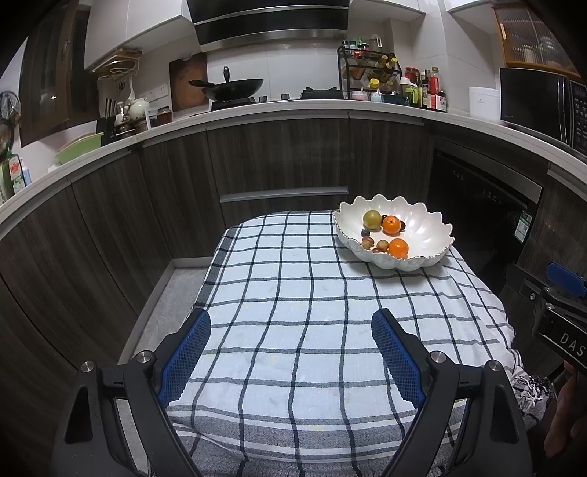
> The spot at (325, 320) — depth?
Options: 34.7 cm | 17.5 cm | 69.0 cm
34.7 cm
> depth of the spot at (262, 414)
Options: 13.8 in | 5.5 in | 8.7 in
8.7 in
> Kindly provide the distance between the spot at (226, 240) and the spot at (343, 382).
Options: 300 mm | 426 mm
426 mm
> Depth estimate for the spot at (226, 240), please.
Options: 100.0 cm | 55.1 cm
55.1 cm
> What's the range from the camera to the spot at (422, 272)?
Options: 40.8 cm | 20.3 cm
40.8 cm
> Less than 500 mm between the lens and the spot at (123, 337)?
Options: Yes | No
No
